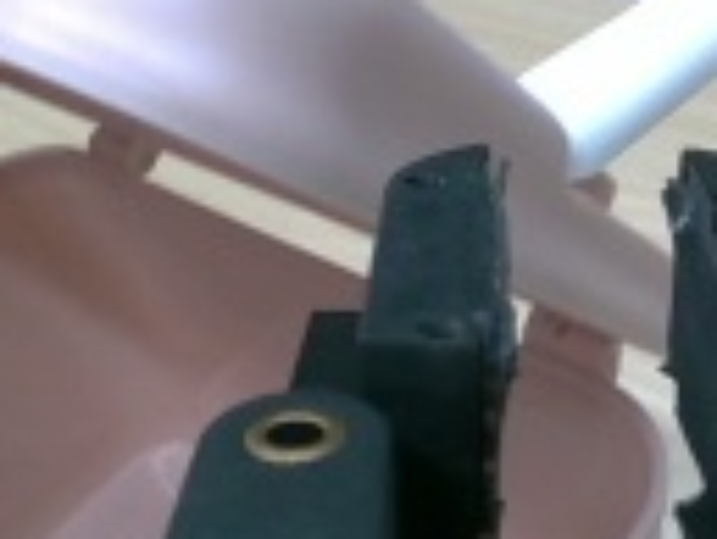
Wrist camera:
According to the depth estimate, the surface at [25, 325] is 36.6 cm from the camera.
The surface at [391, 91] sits 11.8 cm from the camera.
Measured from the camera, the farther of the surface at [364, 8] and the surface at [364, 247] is the surface at [364, 247].
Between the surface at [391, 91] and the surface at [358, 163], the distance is 0.8 cm.
